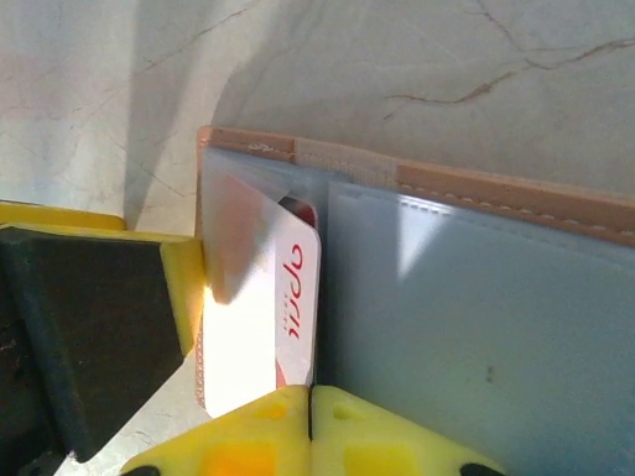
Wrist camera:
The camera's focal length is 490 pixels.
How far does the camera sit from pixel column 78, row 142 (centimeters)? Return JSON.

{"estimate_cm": 22.5}

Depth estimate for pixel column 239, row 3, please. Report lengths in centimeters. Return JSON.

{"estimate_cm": 14.5}

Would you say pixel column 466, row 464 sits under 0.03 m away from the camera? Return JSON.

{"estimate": false}

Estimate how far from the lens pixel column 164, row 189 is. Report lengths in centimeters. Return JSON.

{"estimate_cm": 18.4}

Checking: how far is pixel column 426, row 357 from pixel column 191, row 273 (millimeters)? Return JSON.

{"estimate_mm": 77}

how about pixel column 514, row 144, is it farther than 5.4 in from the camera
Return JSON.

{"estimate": false}

